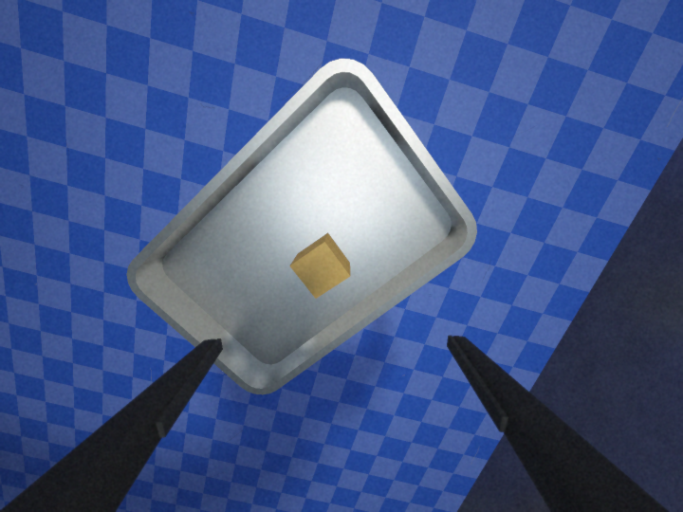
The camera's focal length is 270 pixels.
The camera sees point (627, 12) at a depth of 17.2 cm.
The distance from the camera to the block @ (322, 265) is 19.1 cm.
As the crow flies, point (501, 478) to the block @ (322, 265) is 70.7 cm.
Seen from the camera, of the tray @ (286, 206) and point (501, 478) the further one is point (501, 478).
Relative to the camera, point (92, 424) sits at a depth of 28.6 cm.
Point (55, 13) sits 18.0 cm from the camera.
The vector from point (436, 27) to the tray @ (286, 206) has a length of 15.8 cm.
Between point (627, 12) and point (92, 424), the distance is 57.5 cm.
